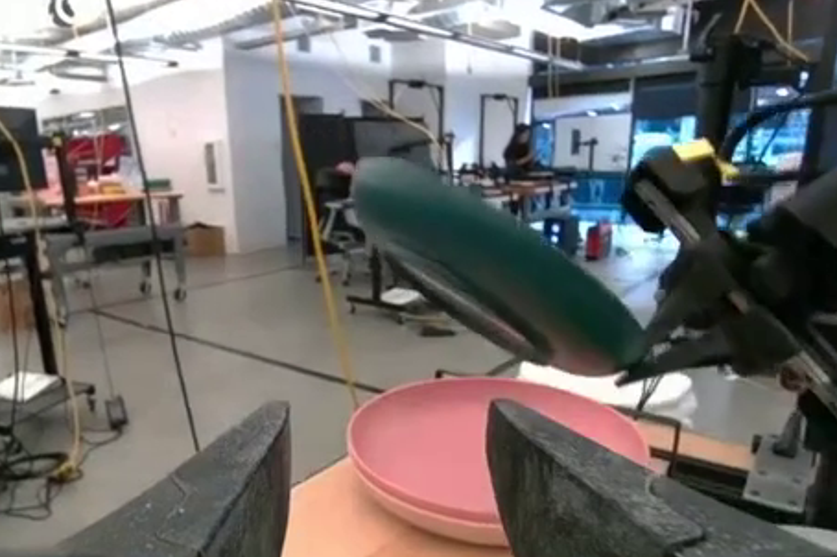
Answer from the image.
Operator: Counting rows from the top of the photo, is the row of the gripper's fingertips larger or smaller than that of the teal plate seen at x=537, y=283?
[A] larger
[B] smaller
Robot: A
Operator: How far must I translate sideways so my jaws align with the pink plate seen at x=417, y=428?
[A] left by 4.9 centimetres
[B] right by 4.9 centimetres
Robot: B
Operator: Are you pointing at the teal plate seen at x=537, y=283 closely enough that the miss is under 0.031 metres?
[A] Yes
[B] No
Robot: B
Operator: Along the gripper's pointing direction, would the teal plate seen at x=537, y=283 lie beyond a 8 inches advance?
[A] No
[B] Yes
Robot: A
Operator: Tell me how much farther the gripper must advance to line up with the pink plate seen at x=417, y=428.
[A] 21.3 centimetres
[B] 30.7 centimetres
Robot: B
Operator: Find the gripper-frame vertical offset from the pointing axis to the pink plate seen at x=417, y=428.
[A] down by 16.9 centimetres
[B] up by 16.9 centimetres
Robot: A
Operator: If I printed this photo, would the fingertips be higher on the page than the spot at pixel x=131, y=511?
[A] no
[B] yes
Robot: B
